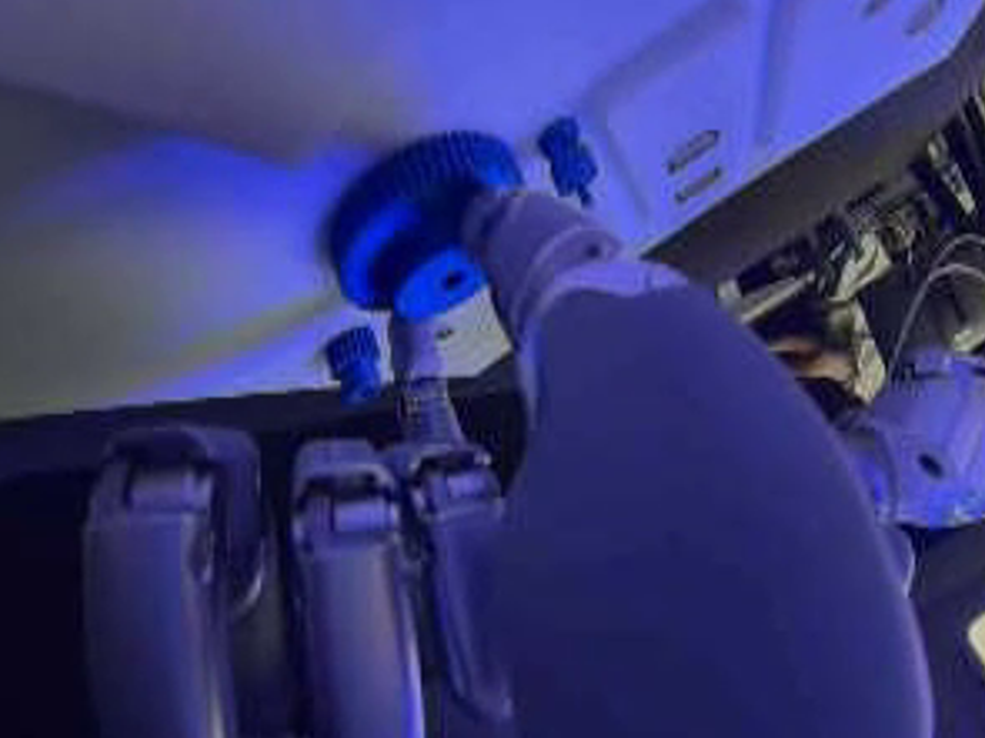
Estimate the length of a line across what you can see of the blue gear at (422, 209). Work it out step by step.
Physical size: about 4.6 cm
Edges: (383, 307), (453, 134)
Apparent size = sqrt((453 - 383)^2 + (307 - 134)^2) = 187 px
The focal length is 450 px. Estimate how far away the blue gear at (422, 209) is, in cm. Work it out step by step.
Distance from the camera = focal length * physical size / apparent size = 450 * 4.6 / 187 = 11.1 cm
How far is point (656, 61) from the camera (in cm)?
11.1
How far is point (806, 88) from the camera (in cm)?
15.7
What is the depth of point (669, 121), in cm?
13.8
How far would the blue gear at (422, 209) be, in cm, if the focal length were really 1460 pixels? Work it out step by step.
Distance from the camera = focal length * physical size / apparent size = 1460 * 4.6 / 187 = 35.9 cm
